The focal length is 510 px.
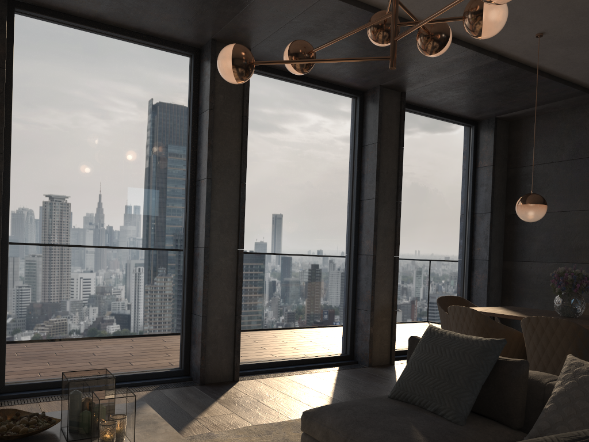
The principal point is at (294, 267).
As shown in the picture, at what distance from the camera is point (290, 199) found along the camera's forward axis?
17.1 feet

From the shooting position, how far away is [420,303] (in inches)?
246

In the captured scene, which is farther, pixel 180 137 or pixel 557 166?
pixel 557 166

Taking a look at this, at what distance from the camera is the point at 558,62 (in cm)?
474

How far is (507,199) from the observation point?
260 inches

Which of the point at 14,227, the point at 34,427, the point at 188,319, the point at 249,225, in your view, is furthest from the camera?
the point at 249,225

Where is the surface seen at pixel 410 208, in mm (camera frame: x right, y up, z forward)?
(1399, 708, 6103)

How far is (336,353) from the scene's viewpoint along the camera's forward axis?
18.3 ft

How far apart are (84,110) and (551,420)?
12.9ft

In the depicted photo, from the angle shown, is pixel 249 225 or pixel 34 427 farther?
pixel 249 225

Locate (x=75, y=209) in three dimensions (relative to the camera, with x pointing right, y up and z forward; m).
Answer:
(-1.78, 0.47, 4.13)

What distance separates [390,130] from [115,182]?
2.94 m

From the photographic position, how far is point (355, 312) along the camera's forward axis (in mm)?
5657

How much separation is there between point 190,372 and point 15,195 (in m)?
2.06

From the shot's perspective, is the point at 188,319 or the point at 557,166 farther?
the point at 557,166

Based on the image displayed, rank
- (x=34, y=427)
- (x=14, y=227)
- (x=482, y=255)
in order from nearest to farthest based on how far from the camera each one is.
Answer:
(x=34, y=427) → (x=14, y=227) → (x=482, y=255)

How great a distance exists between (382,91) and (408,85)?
28 centimetres

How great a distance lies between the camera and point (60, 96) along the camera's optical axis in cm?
404

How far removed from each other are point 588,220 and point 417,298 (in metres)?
2.09

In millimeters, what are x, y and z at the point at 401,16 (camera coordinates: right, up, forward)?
(832, 1958, 3961)

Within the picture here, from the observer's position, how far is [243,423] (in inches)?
137

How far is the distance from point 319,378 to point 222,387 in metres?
0.97

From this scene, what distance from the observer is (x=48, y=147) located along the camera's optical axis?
13.2ft
